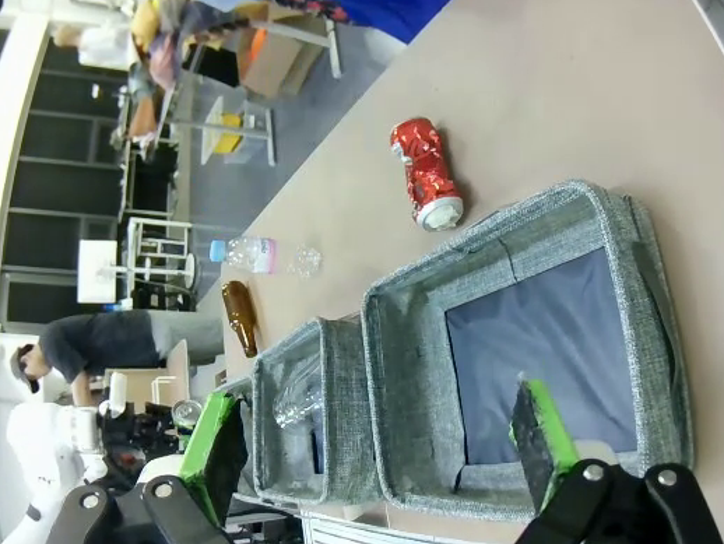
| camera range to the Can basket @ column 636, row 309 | 0.28 metres |
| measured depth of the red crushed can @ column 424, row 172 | 0.52 metres |
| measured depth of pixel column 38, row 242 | 5.03 metres |
